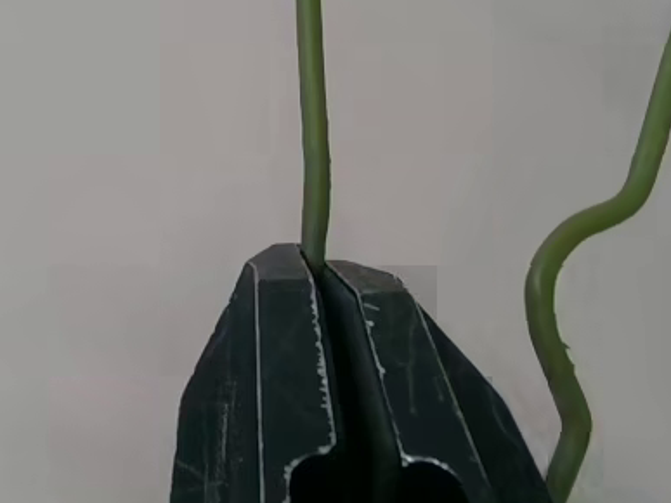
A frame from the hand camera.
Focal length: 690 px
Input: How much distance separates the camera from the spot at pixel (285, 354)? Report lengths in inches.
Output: 2.7 in
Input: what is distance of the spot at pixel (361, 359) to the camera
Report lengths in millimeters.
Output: 69 mm
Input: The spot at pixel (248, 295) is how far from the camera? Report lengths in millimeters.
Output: 76 mm
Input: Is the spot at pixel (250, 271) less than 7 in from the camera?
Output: yes
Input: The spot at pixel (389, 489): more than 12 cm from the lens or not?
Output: no
